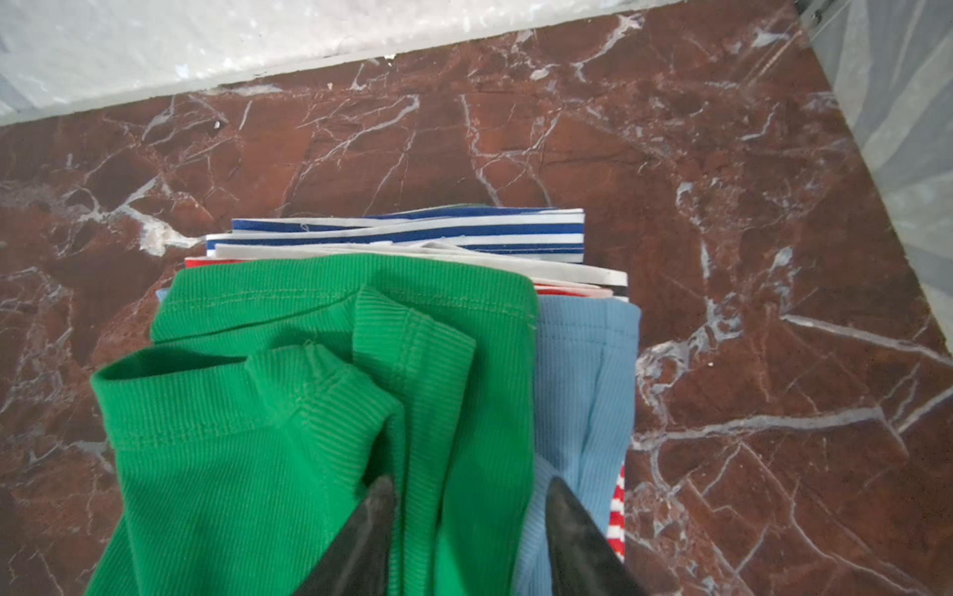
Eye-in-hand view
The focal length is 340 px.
Question: Compared with the blue ribbed garment @ (587,334), is the green garment @ (299,381) further right or left in the photo?
a: left
b: right
Answer: a

Question: To reach the green garment @ (299,381), does the gripper need to move down or up in the image?
a: down
b: up
Answer: b

